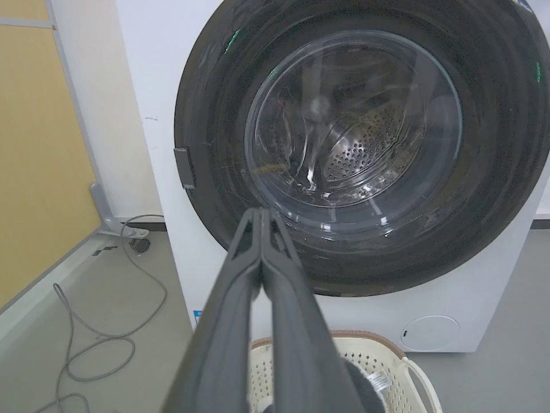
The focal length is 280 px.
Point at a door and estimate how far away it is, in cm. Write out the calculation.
Location: (499, 171)
Opposite edges: (176, 148), (549, 148)
Apparent size = 549 − 176 = 373 px
Actual size ≈ 48.9 cm
Depth = focal length × actual size ÷ apparent size = 280 × 48.9 ÷ 373 = 36.7 cm
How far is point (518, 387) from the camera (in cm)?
52.9
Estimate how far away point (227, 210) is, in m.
0.449
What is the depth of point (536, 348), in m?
0.595
